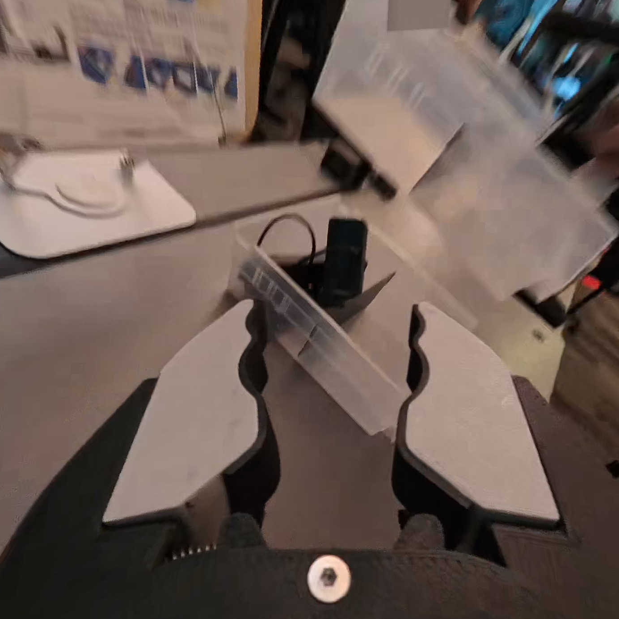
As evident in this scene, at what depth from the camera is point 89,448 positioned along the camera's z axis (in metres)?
0.076

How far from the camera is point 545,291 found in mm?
284

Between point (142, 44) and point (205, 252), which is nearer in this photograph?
point (142, 44)

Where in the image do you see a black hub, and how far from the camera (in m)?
[345,264], 0.474 m

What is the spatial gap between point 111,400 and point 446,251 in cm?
73.8

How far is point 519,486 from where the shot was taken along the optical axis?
0.060 meters

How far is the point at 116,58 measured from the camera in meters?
0.348

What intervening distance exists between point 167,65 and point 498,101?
0.313 m

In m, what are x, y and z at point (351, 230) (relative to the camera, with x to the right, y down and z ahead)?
(0.059, -0.099, 0.468)

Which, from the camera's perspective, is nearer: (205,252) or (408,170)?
(408,170)

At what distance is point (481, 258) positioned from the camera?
1.004 ft

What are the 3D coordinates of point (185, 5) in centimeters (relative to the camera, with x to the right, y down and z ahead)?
(-11.4, -28.7, 37.2)

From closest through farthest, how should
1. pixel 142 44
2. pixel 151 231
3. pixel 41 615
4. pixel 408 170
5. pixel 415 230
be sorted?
pixel 41 615 → pixel 408 170 → pixel 142 44 → pixel 151 231 → pixel 415 230

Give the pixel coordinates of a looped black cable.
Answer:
(286, 226)

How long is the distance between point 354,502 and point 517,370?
44.3 cm

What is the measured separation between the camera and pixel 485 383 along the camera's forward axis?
8.4 centimetres

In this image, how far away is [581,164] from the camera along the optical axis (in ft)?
1.244

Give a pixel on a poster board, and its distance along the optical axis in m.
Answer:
(87, 38), 0.328 m

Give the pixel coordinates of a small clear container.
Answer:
(315, 340)

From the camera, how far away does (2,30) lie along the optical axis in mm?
289

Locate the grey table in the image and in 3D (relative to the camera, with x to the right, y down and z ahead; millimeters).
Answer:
(50,364), at (-230, 51, 345)

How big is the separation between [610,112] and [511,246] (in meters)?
0.221
